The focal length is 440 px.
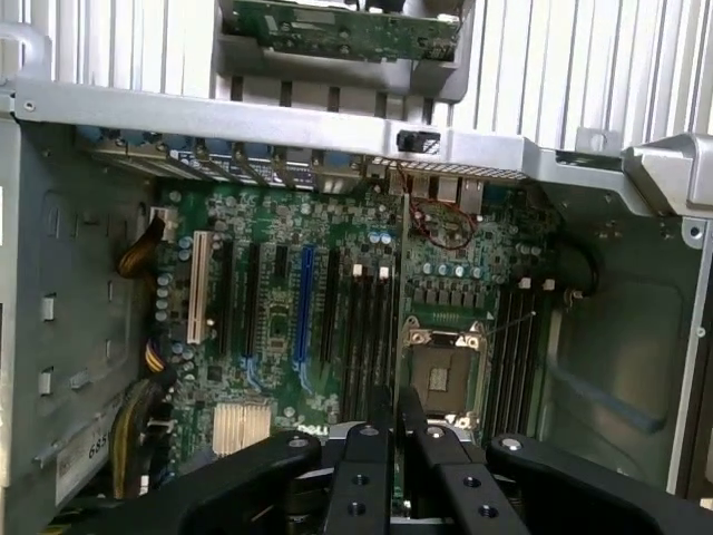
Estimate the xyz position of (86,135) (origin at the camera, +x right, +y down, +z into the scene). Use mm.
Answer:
(-136, -69, 219)

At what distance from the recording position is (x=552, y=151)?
0.720 ft

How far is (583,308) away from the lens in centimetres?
33.4

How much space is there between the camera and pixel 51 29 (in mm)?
336

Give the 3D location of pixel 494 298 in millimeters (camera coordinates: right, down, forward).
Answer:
(115, 21, 364)

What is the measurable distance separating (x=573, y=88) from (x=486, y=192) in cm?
12.8

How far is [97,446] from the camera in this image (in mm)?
288

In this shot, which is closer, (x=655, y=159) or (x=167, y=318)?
(x=655, y=159)

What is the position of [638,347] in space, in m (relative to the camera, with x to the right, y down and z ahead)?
(0.176, 0.046, 0.270)

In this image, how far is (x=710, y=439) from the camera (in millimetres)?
229

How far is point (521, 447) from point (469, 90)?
338 mm

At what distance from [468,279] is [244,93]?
0.237m

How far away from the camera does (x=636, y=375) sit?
26.9 cm

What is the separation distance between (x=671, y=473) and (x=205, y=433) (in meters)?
0.316

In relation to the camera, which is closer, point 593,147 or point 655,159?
point 655,159

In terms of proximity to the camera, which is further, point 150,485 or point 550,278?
point 550,278

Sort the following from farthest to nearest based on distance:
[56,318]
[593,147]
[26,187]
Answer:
[593,147], [56,318], [26,187]

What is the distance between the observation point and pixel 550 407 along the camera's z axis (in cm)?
36.7

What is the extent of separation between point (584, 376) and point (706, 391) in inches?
4.00

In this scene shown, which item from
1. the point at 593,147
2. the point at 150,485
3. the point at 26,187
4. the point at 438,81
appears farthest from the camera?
the point at 593,147

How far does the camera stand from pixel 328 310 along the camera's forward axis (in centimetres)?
35.1

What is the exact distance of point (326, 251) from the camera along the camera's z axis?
0.351 meters

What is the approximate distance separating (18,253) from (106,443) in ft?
0.548
